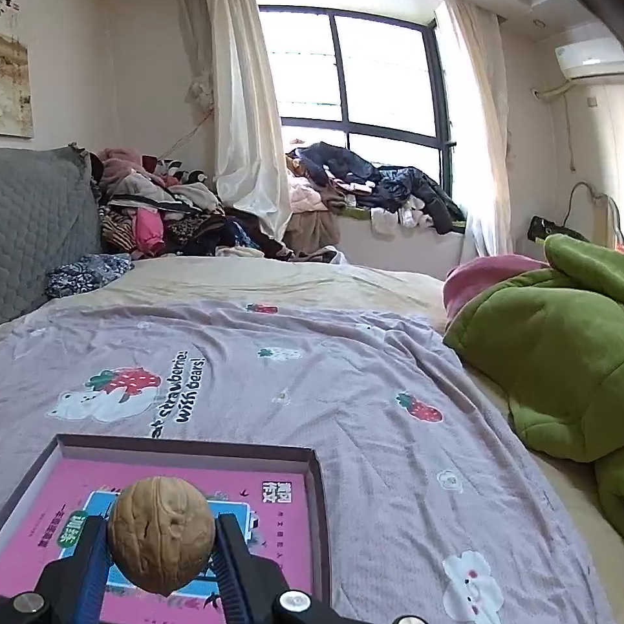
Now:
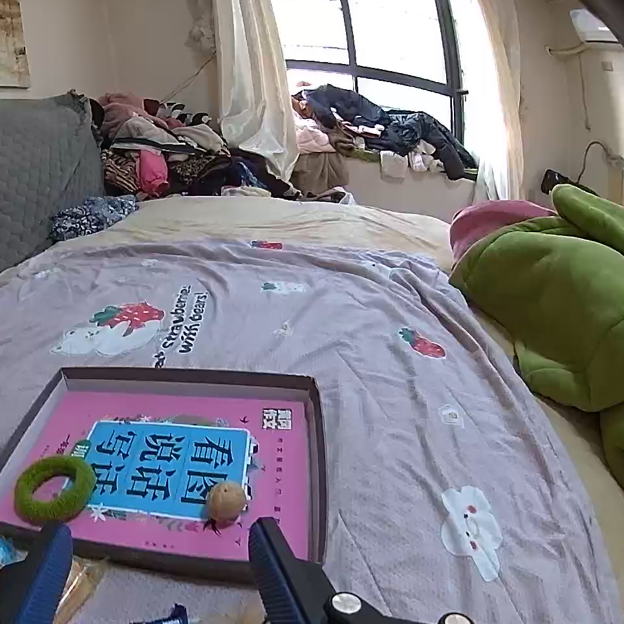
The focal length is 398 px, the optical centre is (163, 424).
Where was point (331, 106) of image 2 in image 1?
[323, 164]
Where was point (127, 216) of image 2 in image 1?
[123, 275]
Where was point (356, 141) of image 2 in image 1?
[347, 199]
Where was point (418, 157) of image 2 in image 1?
[407, 213]
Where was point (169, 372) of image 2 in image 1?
[167, 443]
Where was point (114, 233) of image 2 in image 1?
[110, 293]
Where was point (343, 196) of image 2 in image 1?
[334, 255]
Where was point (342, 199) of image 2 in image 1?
[333, 258]
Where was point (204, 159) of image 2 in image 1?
[199, 218]
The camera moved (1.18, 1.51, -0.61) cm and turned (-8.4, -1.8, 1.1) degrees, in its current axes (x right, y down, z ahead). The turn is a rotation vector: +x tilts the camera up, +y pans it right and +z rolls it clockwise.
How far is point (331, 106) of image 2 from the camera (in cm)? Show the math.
Match in image 1: (323, 164)
Lens distortion: too large to triangulate
Depth ≈ 191.4 cm
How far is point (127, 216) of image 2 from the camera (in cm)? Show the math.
Match in image 1: (123, 275)
Lens distortion: too large to triangulate
Depth ≈ 131.9 cm
